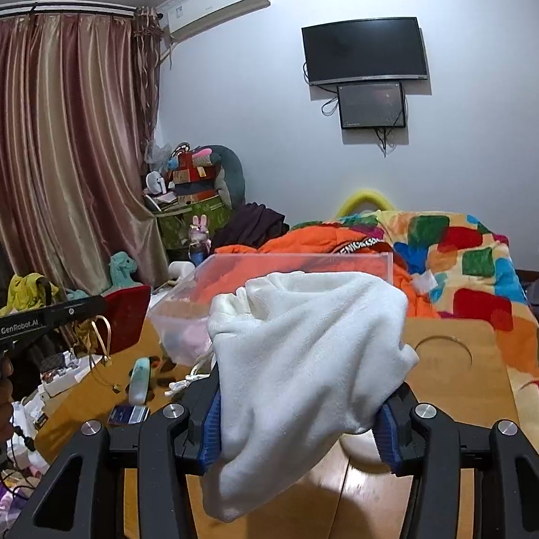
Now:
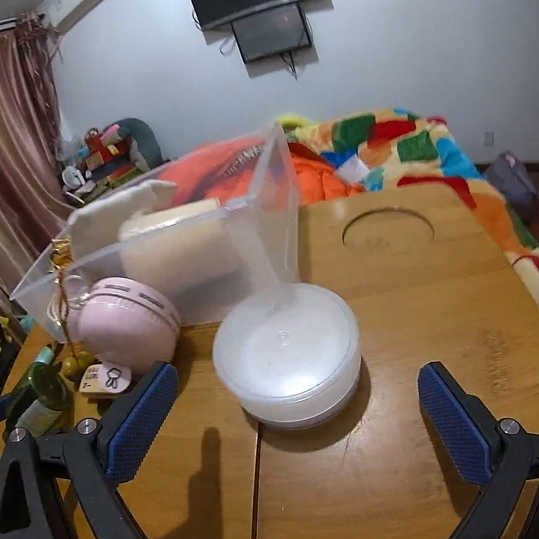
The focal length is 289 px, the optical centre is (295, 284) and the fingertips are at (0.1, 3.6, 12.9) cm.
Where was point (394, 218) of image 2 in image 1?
[449, 345]
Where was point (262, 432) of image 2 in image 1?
[350, 461]
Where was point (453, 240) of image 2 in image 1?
[482, 370]
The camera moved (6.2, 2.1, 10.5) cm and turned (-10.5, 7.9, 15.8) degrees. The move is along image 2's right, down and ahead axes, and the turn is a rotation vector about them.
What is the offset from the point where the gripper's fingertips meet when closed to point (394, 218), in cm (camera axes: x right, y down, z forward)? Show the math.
In image 1: (449, 345)
Lens distortion: too large to triangulate
Depth by eye ≈ 21.5 cm
Right of the camera ≈ 7.8 cm
Down from the camera ≈ -5.2 cm
From the fingertips = (right, down, depth) - fingertips = (7.8, -5.2, 21.5) - (0.1, 3.6, 12.9) = (7.7, -8.8, 8.6) cm
Between the fingers? no
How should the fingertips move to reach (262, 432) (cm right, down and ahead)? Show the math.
In image 1: (350, 461)
Lens distortion: too large to triangulate
Depth by eye ≈ 11.9 cm
Right of the camera ≈ -1.5 cm
Down from the camera ≈ 6.8 cm
From the fingertips = (right, down, depth) - fingertips = (-1.5, 6.8, 11.9) - (0.1, 3.6, 12.9) = (-1.6, 3.2, -1.0) cm
Between the fingers? no
